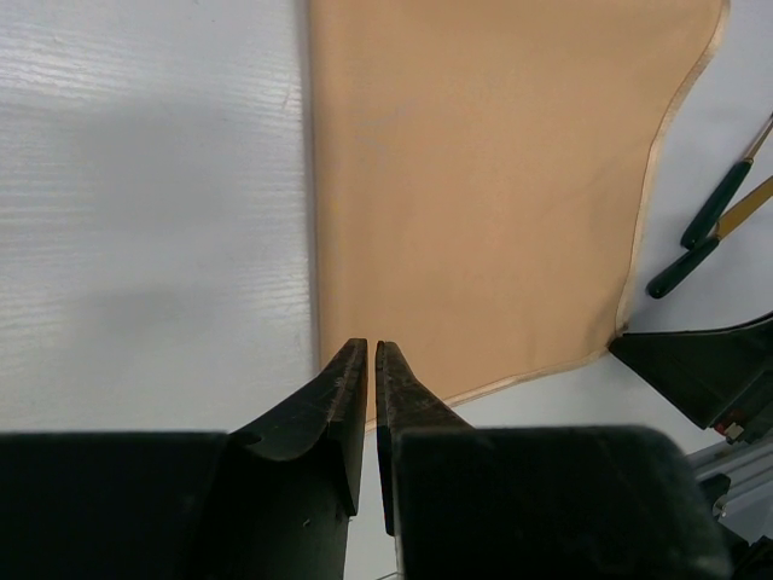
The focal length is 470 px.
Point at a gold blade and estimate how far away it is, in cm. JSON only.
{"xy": [753, 202], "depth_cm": 39.8}
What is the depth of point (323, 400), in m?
0.094
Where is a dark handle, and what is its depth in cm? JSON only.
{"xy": [709, 214], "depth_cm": 36.7}
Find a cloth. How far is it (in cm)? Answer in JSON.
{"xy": [489, 129], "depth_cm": 25.1}
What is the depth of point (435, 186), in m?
0.246
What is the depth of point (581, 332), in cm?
34.1
